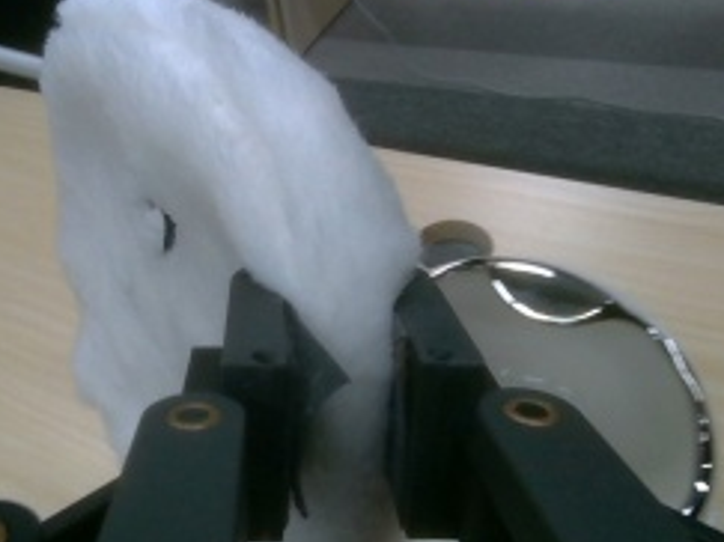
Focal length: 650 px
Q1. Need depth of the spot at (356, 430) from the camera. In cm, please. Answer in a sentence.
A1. Looking through the camera, the spot at (356, 430) is about 9.2 cm away.

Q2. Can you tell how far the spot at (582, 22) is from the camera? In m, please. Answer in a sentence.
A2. Measured from the camera, the spot at (582, 22) is 1.862 m away.

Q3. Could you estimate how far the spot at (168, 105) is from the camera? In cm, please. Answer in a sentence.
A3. The range from the camera to the spot at (168, 105) is 9.9 cm.

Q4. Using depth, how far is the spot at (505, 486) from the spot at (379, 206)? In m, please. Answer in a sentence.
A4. Going straight from the spot at (505, 486) to the spot at (379, 206) covers 0.044 m.

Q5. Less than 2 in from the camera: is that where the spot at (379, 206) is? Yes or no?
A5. no

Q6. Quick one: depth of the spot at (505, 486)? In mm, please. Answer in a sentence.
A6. Relative to the camera, the spot at (505, 486) sits at a depth of 66 mm.

